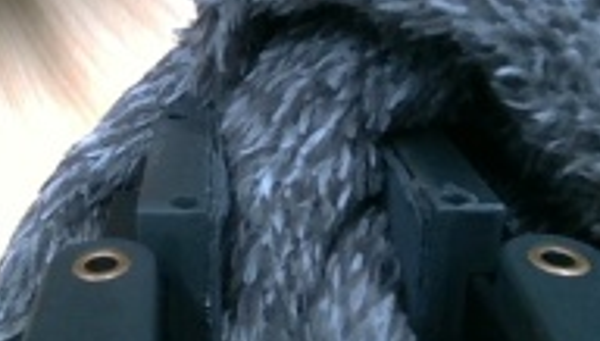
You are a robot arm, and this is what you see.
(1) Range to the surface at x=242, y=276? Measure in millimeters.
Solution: The camera is separated from the surface at x=242, y=276 by 80 mm.
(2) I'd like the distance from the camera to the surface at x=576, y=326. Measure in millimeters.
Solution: The camera depth at the surface at x=576, y=326 is 62 mm.
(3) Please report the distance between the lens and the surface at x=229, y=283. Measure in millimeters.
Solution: By my estimate, the surface at x=229, y=283 is 80 mm from the camera.
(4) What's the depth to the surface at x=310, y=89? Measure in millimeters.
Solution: The surface at x=310, y=89 sits 86 mm from the camera.
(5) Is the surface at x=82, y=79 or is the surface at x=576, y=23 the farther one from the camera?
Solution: From the camera's viewpoint, the farther of the surface at x=82, y=79 and the surface at x=576, y=23 is the surface at x=82, y=79.
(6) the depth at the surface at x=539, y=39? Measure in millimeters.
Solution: In camera coordinates, the surface at x=539, y=39 has a depth of 78 mm.
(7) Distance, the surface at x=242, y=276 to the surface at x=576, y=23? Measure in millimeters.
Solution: The vector from the surface at x=242, y=276 to the surface at x=576, y=23 has a length of 48 mm.
